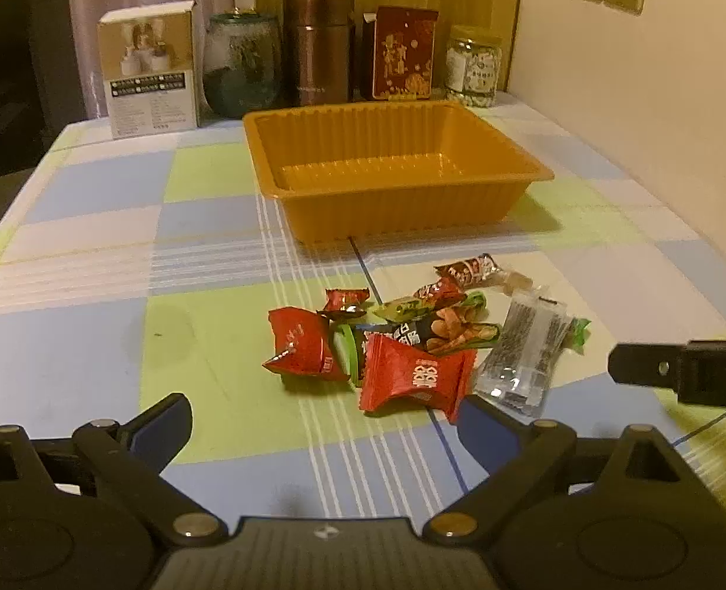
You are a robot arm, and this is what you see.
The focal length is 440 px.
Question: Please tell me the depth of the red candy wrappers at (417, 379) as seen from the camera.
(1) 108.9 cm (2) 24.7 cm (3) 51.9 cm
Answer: (2)

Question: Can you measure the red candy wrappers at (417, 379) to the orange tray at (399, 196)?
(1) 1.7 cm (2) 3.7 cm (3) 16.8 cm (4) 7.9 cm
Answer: (3)

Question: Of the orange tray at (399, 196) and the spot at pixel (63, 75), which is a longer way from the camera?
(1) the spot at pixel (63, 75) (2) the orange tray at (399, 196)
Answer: (1)

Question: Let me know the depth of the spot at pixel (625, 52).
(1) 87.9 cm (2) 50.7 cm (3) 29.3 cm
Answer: (2)

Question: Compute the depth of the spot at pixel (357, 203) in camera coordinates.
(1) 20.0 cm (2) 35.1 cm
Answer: (2)

